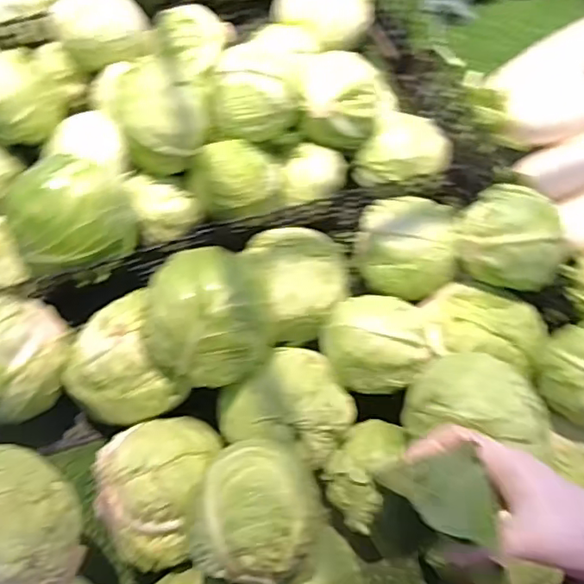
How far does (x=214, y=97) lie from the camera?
69.8 centimetres

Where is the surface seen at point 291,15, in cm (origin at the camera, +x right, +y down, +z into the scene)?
(-0.3, -44.1, 89.0)

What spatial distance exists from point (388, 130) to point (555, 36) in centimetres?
29.3

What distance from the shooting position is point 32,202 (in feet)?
2.019

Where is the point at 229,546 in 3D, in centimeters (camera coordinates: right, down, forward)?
(-5.3, 21.3, 46.8)

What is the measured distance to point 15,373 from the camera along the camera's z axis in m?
0.600

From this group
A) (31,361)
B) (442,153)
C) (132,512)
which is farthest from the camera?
(442,153)

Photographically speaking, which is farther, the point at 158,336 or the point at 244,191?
the point at 244,191

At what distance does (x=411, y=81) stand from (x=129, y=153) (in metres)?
0.433

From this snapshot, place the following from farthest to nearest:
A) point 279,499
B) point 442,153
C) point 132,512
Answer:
1. point 442,153
2. point 132,512
3. point 279,499

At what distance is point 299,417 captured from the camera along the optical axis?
58.3cm

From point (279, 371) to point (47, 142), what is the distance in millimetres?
465

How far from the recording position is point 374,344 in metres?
0.609

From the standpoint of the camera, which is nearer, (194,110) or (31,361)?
(31,361)

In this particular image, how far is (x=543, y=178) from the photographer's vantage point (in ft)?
2.497

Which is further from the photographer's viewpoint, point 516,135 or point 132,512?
point 516,135

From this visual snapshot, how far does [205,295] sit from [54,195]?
0.226 metres

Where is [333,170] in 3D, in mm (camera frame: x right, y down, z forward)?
(54, -163, 755)

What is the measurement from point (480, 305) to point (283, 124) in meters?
0.326

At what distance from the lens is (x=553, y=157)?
77.7 cm

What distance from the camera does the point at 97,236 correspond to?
0.662 m

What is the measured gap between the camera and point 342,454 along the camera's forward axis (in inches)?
24.07

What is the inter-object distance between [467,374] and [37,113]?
0.624 meters
